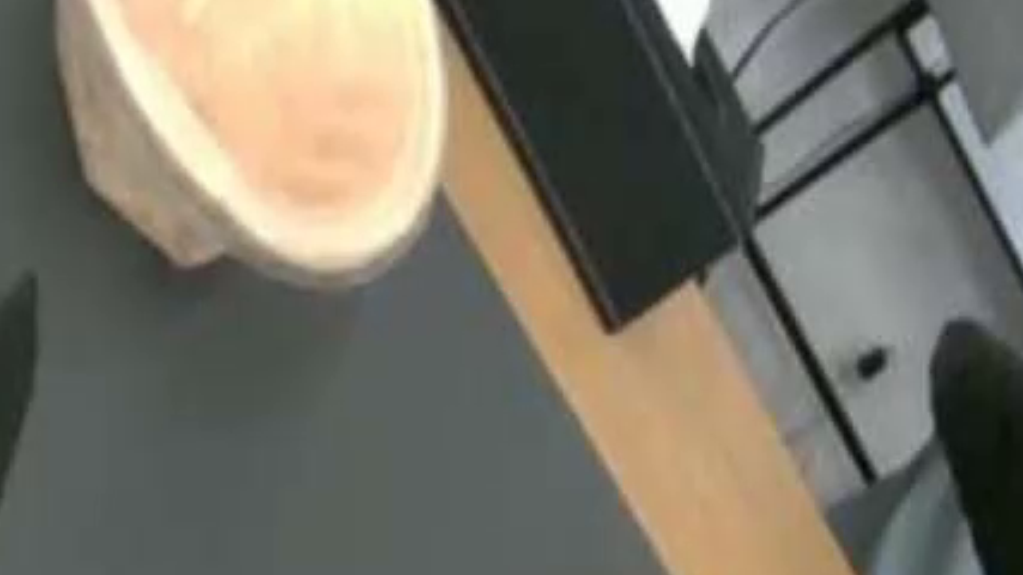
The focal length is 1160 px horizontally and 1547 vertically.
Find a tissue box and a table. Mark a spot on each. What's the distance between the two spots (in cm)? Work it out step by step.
Tissue box: pixel (585, 80), depth ≈ 62.1 cm
Table: pixel (707, 451), depth ≈ 72.0 cm
Difference across the image ≈ 18.1 cm
Depth difference = 72.0 - 62.1 = 9.9 cm
Total distance = √(difference across the image² + depth difference²) = √(18.1² + 9.9²) = 20.6 cm
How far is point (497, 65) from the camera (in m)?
0.635
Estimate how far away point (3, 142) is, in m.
0.348
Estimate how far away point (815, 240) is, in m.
3.077
